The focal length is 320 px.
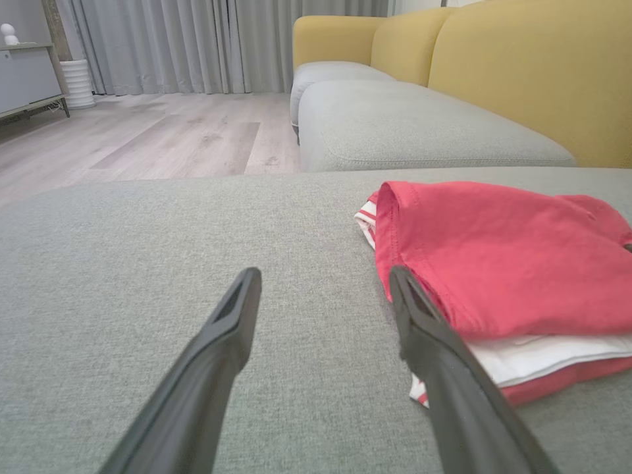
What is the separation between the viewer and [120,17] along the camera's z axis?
301.9cm

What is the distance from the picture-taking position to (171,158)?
1.632 metres

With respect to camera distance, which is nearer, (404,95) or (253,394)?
(253,394)

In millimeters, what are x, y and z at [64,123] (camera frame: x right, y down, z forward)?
(-1766, -800, 2266)

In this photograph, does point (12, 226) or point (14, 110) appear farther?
point (14, 110)

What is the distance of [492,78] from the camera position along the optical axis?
1.011 meters

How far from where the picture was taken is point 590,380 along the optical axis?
16.0 centimetres

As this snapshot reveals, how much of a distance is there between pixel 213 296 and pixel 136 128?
7.750ft

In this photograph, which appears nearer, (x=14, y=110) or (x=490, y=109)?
(x=490, y=109)

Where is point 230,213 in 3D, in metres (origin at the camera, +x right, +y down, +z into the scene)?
(-0.081, -0.022, 0.309)

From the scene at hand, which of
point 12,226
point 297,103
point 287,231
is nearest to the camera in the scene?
point 287,231

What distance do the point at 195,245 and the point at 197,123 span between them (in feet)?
7.339

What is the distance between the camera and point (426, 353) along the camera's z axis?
0.077 meters

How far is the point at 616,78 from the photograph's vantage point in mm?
607

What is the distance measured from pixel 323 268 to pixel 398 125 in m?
0.565

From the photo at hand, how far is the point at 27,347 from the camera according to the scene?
18.1 cm

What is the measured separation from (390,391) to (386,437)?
22 millimetres

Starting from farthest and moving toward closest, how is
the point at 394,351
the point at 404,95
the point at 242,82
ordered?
the point at 242,82, the point at 404,95, the point at 394,351

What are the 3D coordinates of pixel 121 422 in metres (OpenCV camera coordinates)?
(-0.092, 0.088, 0.146)

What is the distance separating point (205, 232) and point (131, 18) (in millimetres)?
3798

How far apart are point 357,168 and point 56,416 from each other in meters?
0.546

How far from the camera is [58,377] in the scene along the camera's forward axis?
164mm

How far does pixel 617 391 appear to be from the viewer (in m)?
0.155
